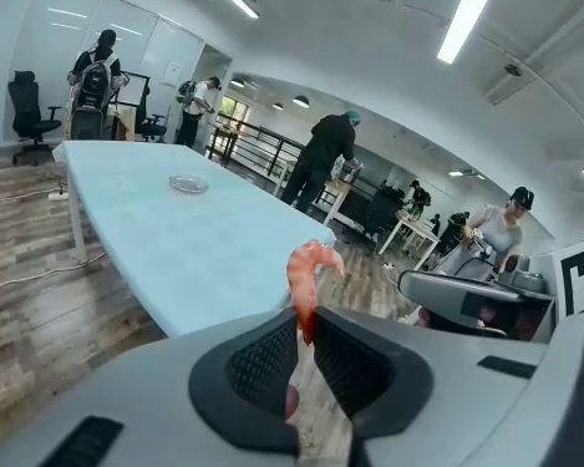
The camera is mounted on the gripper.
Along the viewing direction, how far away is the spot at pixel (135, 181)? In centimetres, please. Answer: 55.2
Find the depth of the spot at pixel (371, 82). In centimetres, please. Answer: 253.2
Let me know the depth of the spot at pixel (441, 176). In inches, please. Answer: 144.3
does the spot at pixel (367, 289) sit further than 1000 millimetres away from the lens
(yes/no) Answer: yes
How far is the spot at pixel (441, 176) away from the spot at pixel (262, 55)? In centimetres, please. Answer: 500.1
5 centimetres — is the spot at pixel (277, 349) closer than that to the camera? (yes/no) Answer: no
